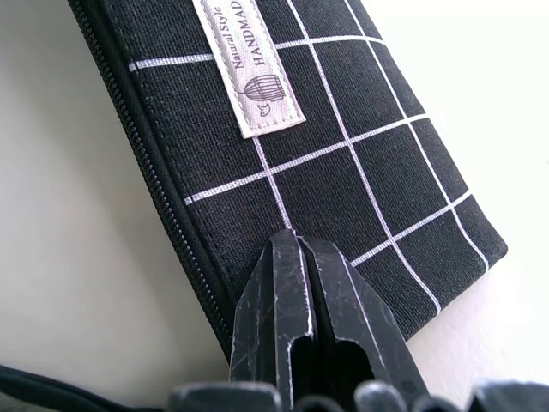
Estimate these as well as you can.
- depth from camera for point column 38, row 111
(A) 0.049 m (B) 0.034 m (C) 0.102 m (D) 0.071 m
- (C)
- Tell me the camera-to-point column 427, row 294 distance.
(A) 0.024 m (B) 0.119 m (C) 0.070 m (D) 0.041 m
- (B)
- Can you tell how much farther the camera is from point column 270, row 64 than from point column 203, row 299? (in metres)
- 0.026 m
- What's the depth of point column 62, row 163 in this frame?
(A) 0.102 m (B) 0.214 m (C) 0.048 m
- (A)
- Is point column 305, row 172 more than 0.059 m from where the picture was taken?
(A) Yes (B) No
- (A)
